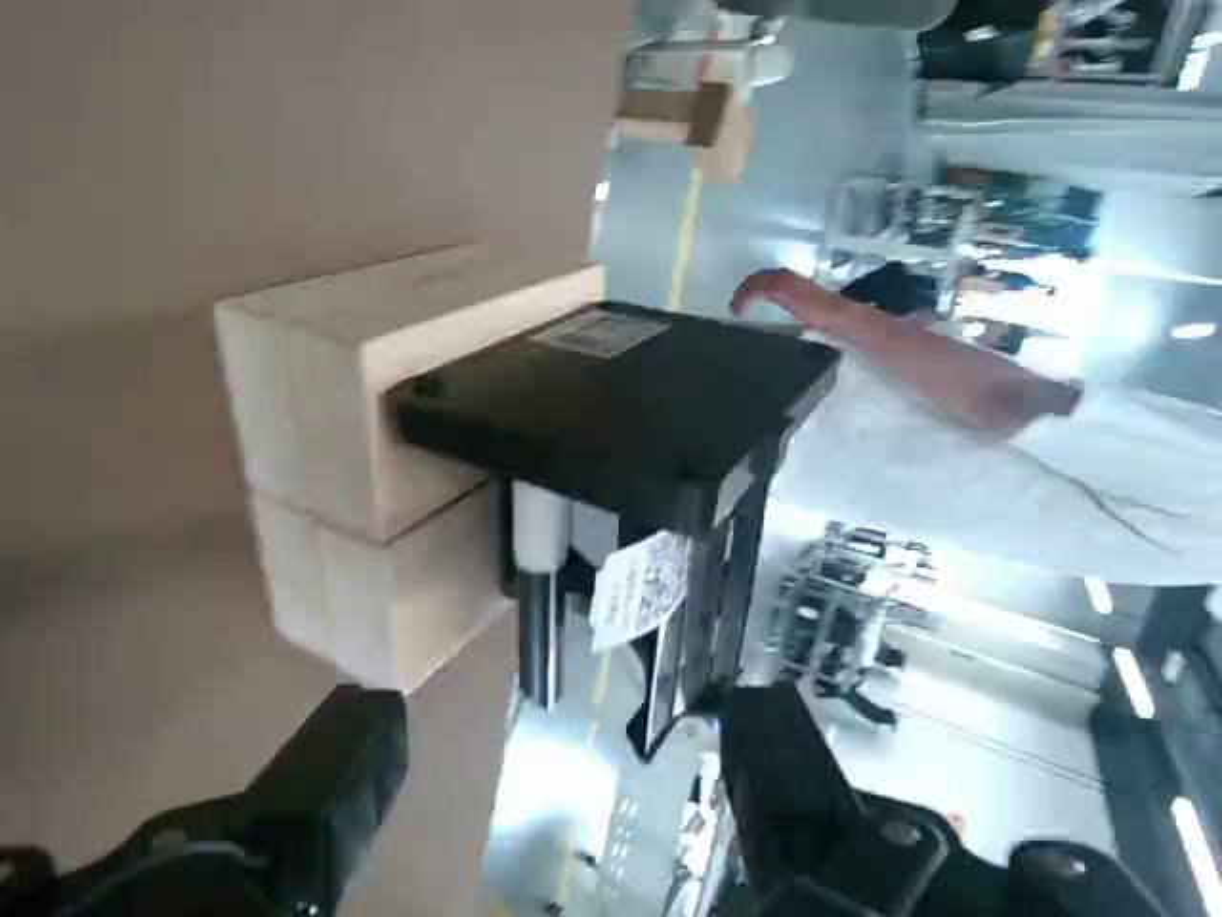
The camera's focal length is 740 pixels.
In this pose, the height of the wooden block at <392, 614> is 0.098 m.
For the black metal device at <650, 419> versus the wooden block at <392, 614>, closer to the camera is the black metal device.
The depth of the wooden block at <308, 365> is 0.323 m.
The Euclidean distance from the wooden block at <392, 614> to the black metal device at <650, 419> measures 0.165 m.
